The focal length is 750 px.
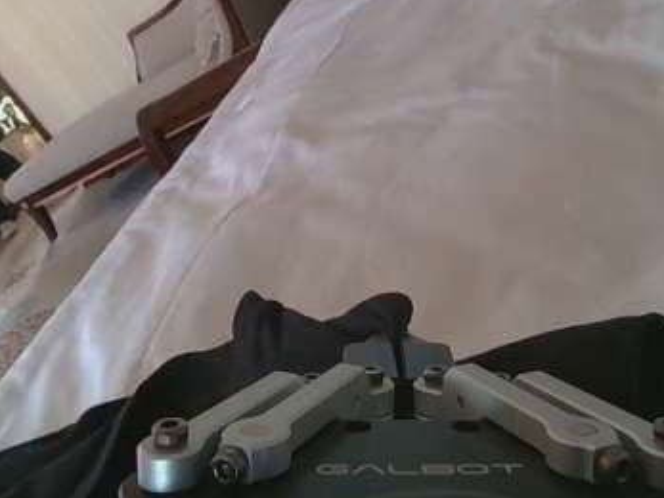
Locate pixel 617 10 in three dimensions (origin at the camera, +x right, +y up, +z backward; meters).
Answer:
(0.235, 0.197, -0.595)

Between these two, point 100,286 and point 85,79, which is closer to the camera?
point 100,286

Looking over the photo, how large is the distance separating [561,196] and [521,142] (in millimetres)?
82

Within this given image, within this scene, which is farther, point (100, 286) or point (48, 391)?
point (100, 286)

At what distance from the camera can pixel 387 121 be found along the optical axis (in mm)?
693

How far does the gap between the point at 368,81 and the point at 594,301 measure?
49.3cm

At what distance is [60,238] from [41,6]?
1276 millimetres

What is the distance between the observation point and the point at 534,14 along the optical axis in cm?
68.8

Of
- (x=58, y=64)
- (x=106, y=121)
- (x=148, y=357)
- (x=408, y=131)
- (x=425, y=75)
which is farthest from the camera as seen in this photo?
(x=58, y=64)

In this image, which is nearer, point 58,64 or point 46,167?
point 46,167

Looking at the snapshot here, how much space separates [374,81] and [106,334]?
14.89 inches

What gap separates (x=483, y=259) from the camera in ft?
1.486

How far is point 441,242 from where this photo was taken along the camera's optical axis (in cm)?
49.0

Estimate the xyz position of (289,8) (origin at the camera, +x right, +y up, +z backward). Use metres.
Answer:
(-0.087, 0.497, -1.514)

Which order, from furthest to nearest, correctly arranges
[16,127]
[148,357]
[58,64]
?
[16,127], [58,64], [148,357]

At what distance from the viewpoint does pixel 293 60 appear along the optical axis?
110.5cm

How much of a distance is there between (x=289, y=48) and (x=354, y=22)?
0.179 m

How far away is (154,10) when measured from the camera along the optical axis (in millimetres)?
3870

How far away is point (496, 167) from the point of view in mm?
520

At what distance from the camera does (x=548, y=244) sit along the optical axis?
1.419 ft

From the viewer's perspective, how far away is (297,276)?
55.2 centimetres

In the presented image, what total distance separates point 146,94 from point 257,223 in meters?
3.093

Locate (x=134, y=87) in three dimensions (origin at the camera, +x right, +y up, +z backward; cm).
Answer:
(-105.1, 86.7, -397.2)
